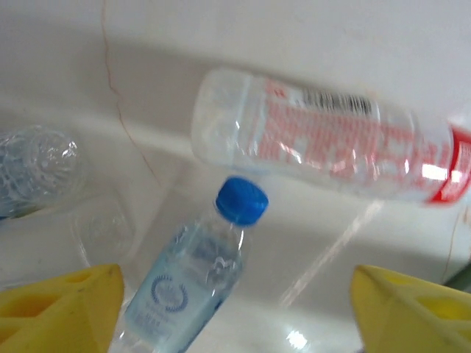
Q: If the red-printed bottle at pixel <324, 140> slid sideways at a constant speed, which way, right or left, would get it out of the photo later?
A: left
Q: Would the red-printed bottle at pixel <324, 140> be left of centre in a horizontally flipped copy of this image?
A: yes
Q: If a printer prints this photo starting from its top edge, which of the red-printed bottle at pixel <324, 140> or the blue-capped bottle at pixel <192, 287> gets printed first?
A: the red-printed bottle
